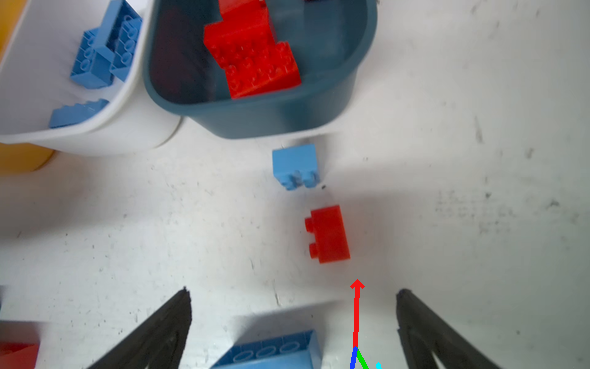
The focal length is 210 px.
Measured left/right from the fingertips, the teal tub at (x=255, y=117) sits 1 inch left.
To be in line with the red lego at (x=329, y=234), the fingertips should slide 1 inch right.
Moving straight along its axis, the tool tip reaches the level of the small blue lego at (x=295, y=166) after 3 inches.
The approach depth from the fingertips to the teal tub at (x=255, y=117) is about 3 inches.
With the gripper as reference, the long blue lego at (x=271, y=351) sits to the left.
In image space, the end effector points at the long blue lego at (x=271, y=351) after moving down.
